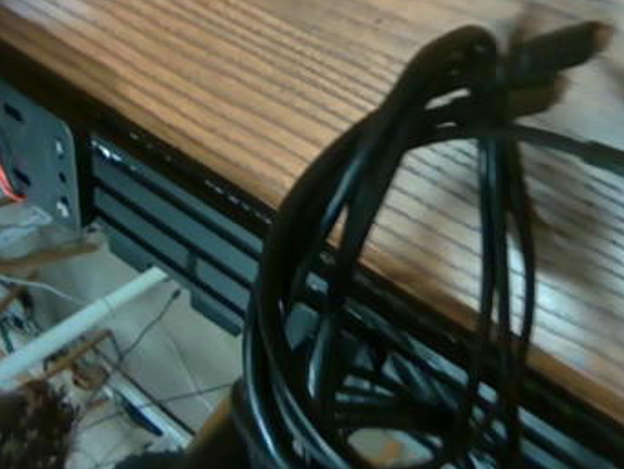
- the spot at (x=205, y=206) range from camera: 26.3 centimeters
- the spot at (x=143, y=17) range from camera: 26.5 centimeters
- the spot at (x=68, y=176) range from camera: 30.1 centimeters
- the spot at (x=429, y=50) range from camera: 16.1 centimeters
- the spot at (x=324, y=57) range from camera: 21.6 centimeters
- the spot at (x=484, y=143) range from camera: 18.3 centimeters
